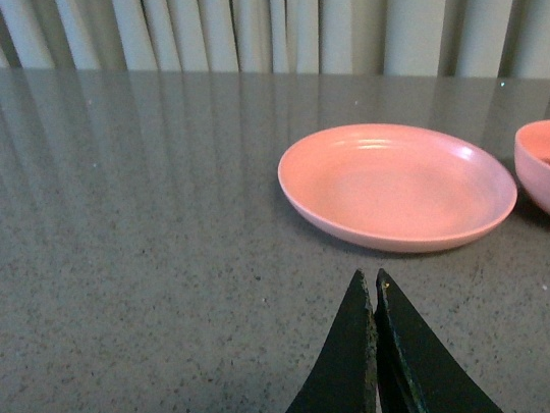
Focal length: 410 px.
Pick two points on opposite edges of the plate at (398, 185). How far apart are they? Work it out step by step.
Real size ≈ 18.7 cm
Opposite edges: (278, 180), (517, 197)
Apparent size = √((517 - 278)² + (197 - 180)²) = 240 px
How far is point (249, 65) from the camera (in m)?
0.712
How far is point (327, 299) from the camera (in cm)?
25.3
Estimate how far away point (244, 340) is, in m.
0.224
